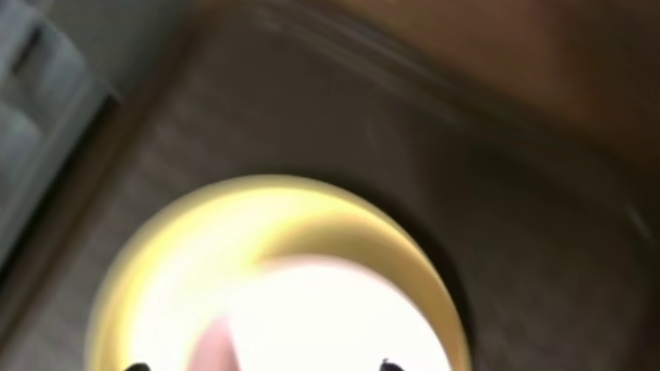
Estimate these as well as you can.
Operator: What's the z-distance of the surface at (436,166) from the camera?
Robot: In camera coordinates, the surface at (436,166) has a depth of 0.290 m.
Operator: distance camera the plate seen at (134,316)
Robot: The plate seen at (134,316) has a depth from the camera of 0.262 m.
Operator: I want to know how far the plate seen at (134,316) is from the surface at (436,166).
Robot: The plate seen at (134,316) and the surface at (436,166) sit about 0.179 m from each other.
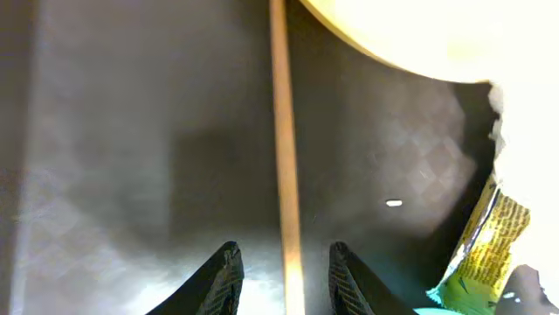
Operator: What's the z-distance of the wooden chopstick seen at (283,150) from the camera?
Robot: In camera coordinates, the wooden chopstick seen at (283,150) has a depth of 0.120 m.
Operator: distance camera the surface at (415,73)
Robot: The surface at (415,73) has a depth from the camera of 0.130 m.
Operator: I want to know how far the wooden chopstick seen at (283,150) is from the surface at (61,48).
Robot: The wooden chopstick seen at (283,150) and the surface at (61,48) sit about 0.092 m from each other.
